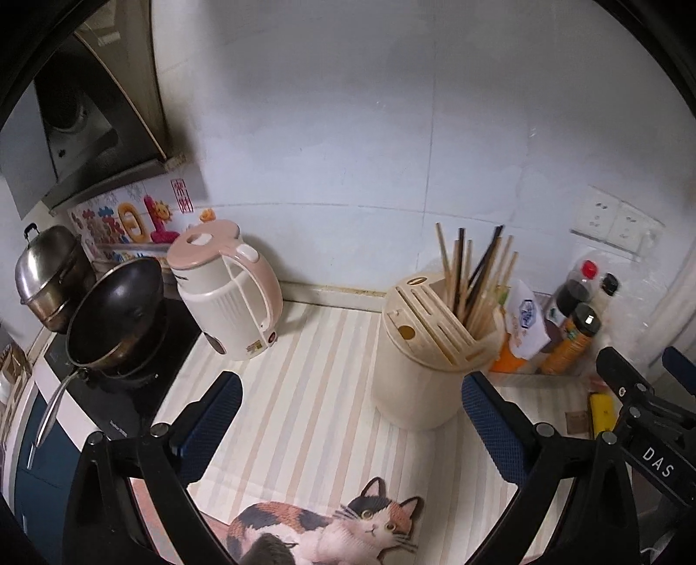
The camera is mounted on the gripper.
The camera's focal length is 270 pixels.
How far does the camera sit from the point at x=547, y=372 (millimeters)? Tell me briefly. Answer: 342 millimeters or so.
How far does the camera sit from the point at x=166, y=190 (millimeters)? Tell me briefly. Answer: 401 millimeters or so.
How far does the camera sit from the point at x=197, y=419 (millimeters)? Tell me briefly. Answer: 73 millimeters or so.
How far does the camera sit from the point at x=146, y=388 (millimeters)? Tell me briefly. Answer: 378 millimeters or so.
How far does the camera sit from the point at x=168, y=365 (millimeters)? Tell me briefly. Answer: 421 millimeters or so.
